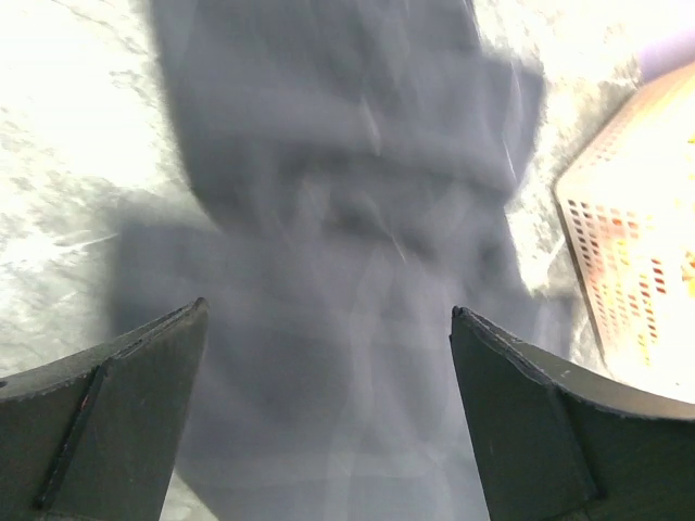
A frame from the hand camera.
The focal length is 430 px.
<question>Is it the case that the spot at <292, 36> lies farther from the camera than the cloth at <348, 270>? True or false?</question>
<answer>False.</answer>
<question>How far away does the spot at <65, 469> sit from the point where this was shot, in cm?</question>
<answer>About 7.5 centimetres.</answer>
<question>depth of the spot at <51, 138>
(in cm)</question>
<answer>About 18.0 centimetres.</answer>
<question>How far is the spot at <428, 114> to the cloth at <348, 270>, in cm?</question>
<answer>About 12.5 centimetres.</answer>
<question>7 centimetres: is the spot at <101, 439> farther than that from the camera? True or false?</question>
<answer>True.</answer>
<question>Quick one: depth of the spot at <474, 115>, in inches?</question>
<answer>About 12.7 inches.</answer>
